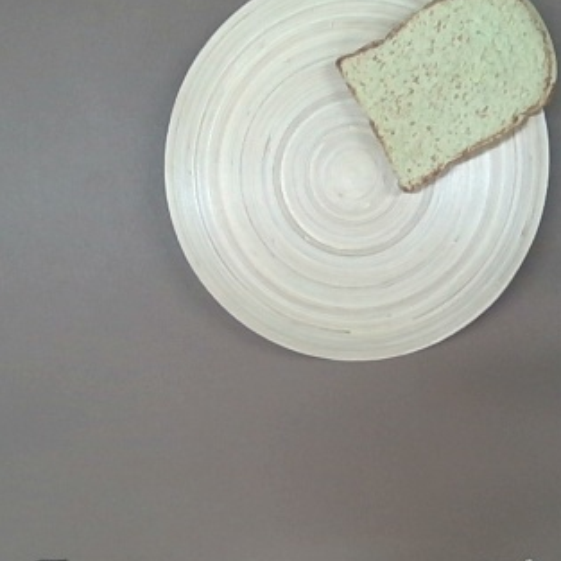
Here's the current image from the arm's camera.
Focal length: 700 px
the bread near (447, 85) breadth: 0.140 m
depth at the bread near (447, 85): 0.516 m
the bread near (447, 85) → the plate near (339, 264) length: 0.163 m
